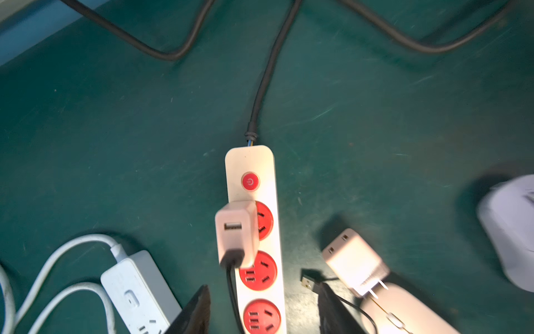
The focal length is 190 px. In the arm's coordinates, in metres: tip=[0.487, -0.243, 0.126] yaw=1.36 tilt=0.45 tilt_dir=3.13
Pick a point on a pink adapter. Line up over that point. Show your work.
Pink adapter: pixel (237, 231)
Going straight down, the gripper lands at: (271, 236)
Offset right in the picture: about -0.021 m
Offset up in the picture: about 0.017 m
Picture right, in the arm's axes = (cos(yaw), sin(yaw)) = (cos(1.36), sin(1.36)) = (0.209, 0.978)
Picture up, in the arm's axes = (-sin(yaw), cos(yaw)) = (-0.978, 0.209)
Move = offset right * picture right + offset up * picture up = -0.021 * (0.209, 0.978) + 0.017 * (-0.978, 0.209) = (-0.021, -0.017) m
Target = tip + move = (0.487, -0.243) + (-0.021, -0.017) = (0.466, -0.260) m
Length of the move = sqrt((-0.021)^2 + (-0.017)^2) = 0.027 m
Lined up already (within 0.02 m)? 0.027 >= 0.02, so no
